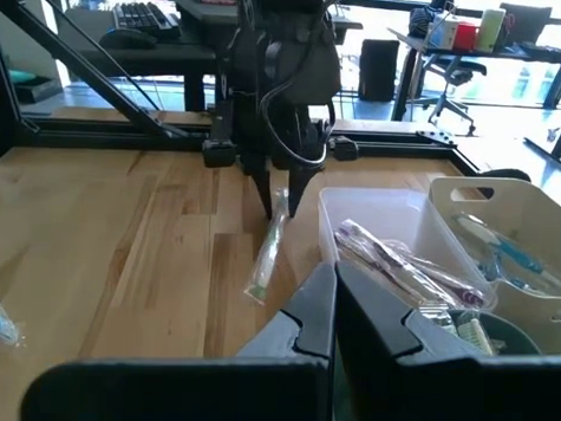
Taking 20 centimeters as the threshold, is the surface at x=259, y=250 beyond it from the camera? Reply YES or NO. YES.
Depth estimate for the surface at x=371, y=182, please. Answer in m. 0.583 meters.
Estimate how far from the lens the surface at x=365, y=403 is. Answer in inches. 2.9 inches.
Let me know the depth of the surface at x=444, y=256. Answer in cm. 36.9 centimeters.
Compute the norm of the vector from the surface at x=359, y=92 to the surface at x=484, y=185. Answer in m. 3.051 meters.
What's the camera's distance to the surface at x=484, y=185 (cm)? 44.6 centimeters.
